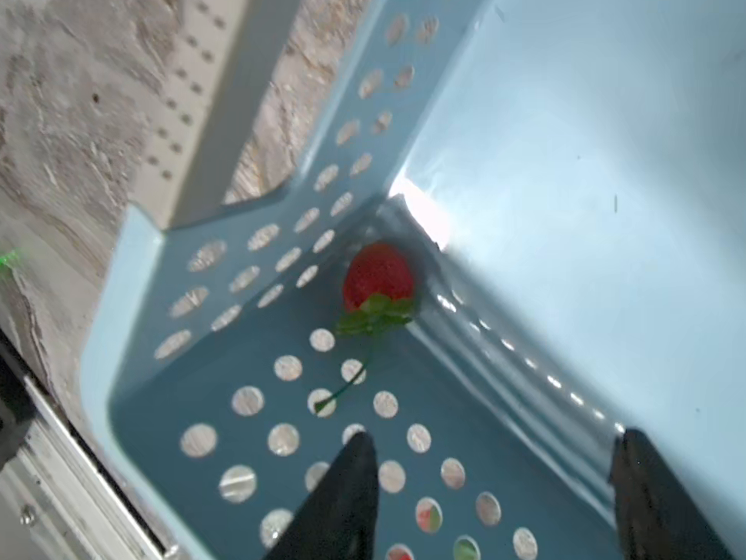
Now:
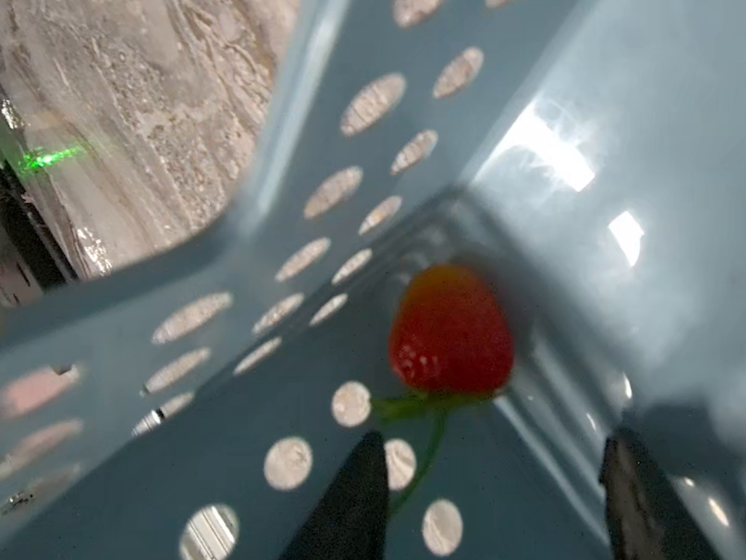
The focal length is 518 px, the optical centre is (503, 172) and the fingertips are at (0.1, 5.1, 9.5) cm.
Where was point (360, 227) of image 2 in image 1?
[332, 209]
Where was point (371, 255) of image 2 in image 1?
[334, 236]
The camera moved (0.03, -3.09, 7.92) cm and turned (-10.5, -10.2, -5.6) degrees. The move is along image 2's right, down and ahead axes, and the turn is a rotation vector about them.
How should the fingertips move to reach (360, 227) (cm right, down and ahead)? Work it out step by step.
Same point in image 1: (332, 209)
Lens distortion: small
Without the rotation = (332, 209) rotated by (10.5, 10.2, 5.6) degrees = (431, 102)
Parallax in y = 102 − 227 = -125 px
Pixels from centre = 102 − 172 = -70 px
Depth = (focal length × move down − pixels from centre × move ahead) / parallax = (518 × (-3.09) − (-70) × 7.92) / (-125) = (-1600.62 − (-554.4)) / (-125) = -1046.22 / (-125) = 8.4 cm
Right of the camera = (x − centre x) × depth / focal length = (360 − 503) × 8.4 / 518 = -2.3 cm
Down from the camera = (y − centre y) × depth / focal length = (227 − 172) × 8.4 / 518 = 0.9 cm
From the fingertips = (right, down, depth) − fingertips = (-2.3, 0.9, 8.4) − (0.1, 5.1, 9.5) = (-2.4, -4.2, -1.1) cm
Between the fingers? no
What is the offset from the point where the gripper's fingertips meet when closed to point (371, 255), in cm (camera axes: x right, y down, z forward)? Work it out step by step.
Same point in image 1: (334, 236)
Lens distortion: small
Without the rotation = (334, 236) rotated by (10.5, 10.2, 5.6) degrees = (431, 128)
Parallax in y = 128 − 255 = -127 px
Pixels from centre = 128 − 172 = -44 px
Depth = (focal length × move down − pixels from centre × move ahead) / parallax = (518 × (-3.09) − (-44) × 7.92) / (-127) = (-1600.62 − (-348.48)) / (-127) = -1252.14 / (-127) = 9.9 cm
Right of the camera = (x − centre x) × depth / focal length = (371 − 503) × 9.9 / 518 = -2.5 cm
Down from the camera = (y − centre y) × depth / focal length = (255 − 172) × 9.9 / 518 = 1.6 cm
From the fingertips = (right, down, depth) − fingertips = (-2.5, 1.6, 9.9) − (0.1, 5.1, 9.5) = (-2.6, -3.5, 0.4) cm
Between the fingers? no
